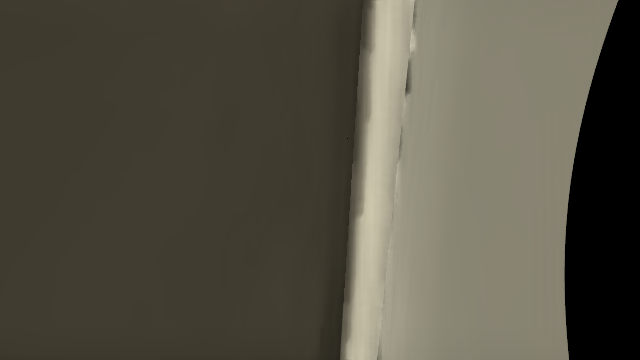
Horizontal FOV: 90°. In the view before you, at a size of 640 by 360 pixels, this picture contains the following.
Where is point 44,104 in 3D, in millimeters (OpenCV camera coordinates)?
(-73, -20, 85)

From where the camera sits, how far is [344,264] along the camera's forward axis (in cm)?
77.2

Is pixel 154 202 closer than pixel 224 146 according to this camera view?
Yes

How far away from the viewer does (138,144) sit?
0.384ft

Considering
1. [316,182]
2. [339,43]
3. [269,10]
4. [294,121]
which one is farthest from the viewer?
[339,43]

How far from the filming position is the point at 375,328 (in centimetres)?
83.2

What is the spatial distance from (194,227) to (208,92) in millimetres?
66

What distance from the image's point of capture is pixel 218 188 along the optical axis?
0.572ft

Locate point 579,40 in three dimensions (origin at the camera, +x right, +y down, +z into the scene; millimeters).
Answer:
(13, -7, 16)

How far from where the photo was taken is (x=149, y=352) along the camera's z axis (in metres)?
0.134

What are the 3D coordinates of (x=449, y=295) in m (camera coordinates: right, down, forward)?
(0.016, 0.015, 0.041)

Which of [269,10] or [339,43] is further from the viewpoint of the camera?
[339,43]

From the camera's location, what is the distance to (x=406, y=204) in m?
0.166

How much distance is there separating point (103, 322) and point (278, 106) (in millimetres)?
180

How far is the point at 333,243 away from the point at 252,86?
0.419 metres

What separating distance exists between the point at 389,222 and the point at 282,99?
0.553 m

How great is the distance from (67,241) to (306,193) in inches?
10.63

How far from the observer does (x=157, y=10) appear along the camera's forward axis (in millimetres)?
120

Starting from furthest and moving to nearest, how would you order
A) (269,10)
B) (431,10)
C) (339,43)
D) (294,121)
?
(339,43), (294,121), (269,10), (431,10)

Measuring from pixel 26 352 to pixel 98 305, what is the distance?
0.072 feet

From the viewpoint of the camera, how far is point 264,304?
10.31 inches

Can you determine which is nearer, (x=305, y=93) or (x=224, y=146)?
(x=224, y=146)

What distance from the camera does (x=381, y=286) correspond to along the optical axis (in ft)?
2.611
